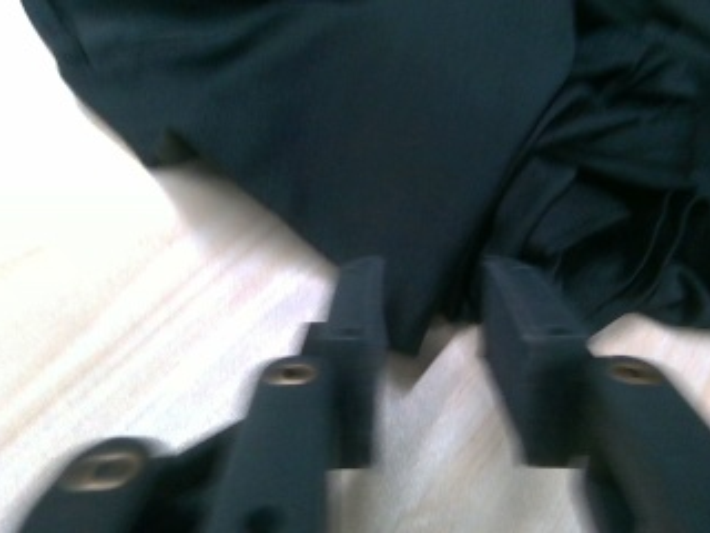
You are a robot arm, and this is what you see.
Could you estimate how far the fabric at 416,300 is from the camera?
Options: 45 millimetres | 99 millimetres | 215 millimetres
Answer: 99 millimetres
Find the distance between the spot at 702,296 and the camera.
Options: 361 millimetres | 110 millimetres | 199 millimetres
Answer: 110 millimetres
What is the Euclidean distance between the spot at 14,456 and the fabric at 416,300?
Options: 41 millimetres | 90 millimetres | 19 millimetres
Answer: 90 millimetres
